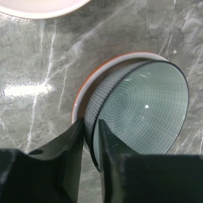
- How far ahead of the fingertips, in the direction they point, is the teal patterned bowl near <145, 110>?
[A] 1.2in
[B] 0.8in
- [A] 1.2in
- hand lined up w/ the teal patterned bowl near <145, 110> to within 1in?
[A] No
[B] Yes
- [A] No
